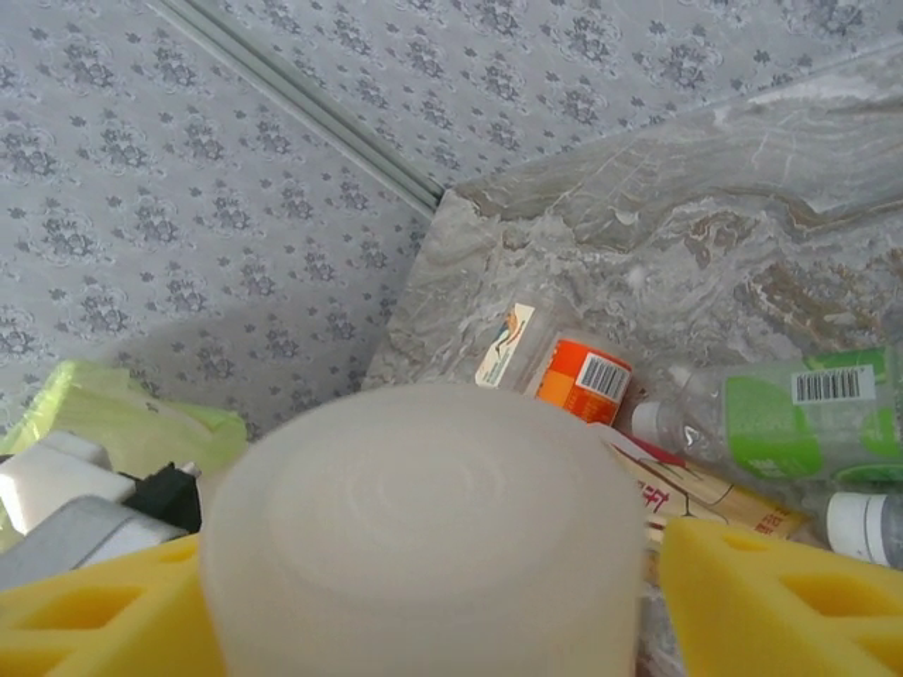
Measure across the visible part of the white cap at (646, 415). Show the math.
True span ≈ 2.4 cm
Endpoints: (646, 402), (646, 440)
Span in the image = 440 - 402 = 38 px
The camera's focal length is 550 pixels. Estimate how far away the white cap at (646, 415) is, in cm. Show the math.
Distance from the camera = focal length · true span / span in the image = 550 · 2.4 / 38 = 34.7 cm
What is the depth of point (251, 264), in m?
0.693
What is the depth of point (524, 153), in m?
0.673
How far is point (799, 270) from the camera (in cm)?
35.7
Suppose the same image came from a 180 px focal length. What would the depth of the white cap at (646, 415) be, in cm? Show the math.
Distance from the camera = focal length · true span / span in the image = 180 · 2.4 / 38 = 11.4 cm
